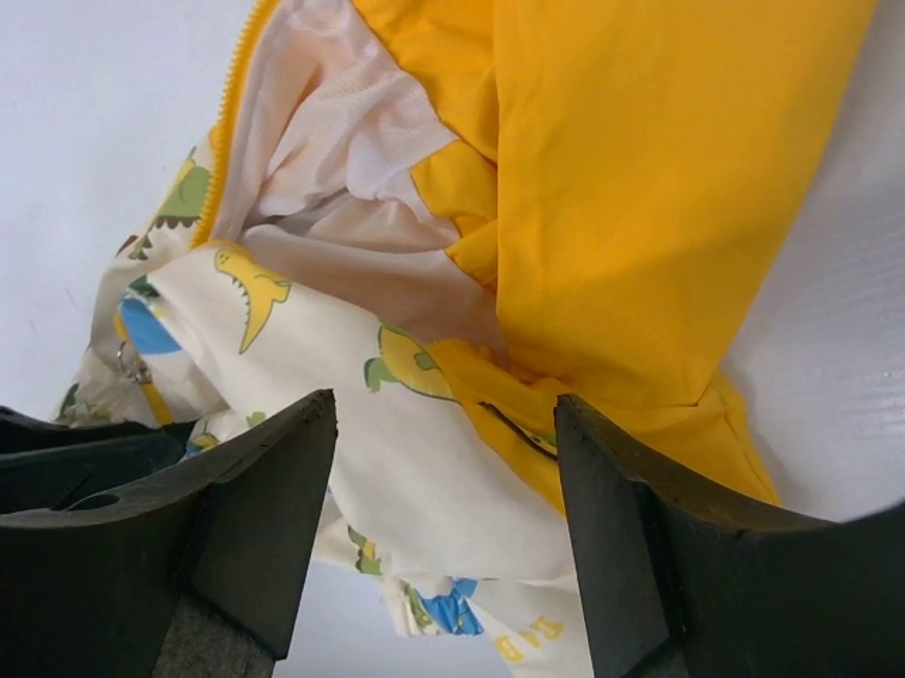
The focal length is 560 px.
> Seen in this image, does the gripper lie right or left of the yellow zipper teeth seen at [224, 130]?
Right
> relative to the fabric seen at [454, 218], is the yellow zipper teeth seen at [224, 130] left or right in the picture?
Left
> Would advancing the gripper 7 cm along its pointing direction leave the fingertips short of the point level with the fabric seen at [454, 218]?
Yes
